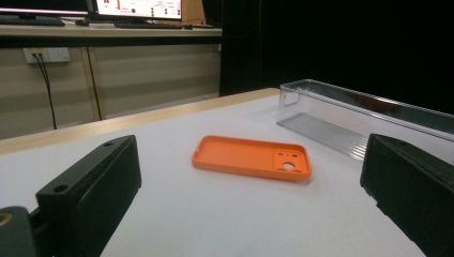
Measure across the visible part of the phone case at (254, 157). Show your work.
True size ≈ 15.5 cm
Endpoints: (195, 151), (309, 164)
Size in the image = sqrt((309 - 195)^2 + (164 - 151)^2) = 115 px
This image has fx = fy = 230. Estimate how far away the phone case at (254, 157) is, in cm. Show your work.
Distance = focal length * true size / size in the image = 230 * 15.5 / 115 = 31.0 cm
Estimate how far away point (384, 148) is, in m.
0.080
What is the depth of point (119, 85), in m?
1.388
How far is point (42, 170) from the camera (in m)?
0.265
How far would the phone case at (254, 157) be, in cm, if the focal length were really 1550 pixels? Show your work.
Distance = focal length * true size / size in the image = 1550 * 15.5 / 115 = 208.9 cm
